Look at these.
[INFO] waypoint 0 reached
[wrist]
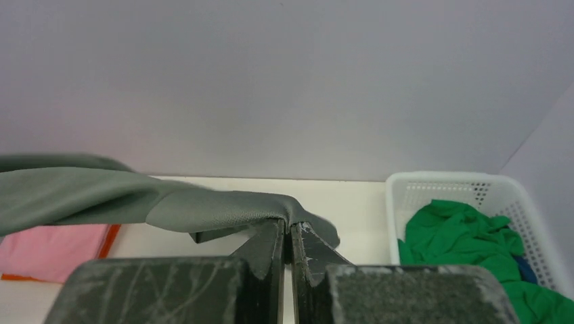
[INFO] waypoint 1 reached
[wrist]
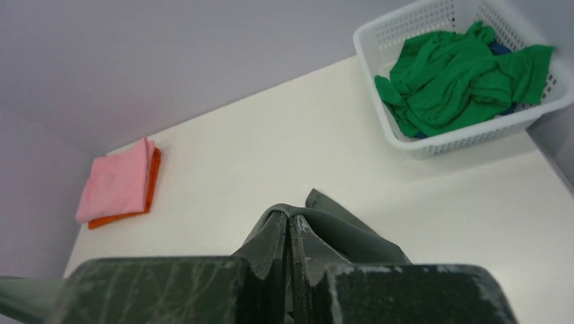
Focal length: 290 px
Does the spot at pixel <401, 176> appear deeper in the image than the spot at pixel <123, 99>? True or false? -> false
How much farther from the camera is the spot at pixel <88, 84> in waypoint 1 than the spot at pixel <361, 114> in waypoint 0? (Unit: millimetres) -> 218 mm
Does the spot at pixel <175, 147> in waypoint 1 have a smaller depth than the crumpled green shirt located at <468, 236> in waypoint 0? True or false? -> false
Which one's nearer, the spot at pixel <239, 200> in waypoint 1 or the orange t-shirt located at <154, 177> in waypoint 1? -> the spot at pixel <239, 200> in waypoint 1
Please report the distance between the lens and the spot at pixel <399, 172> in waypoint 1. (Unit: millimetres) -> 544 mm
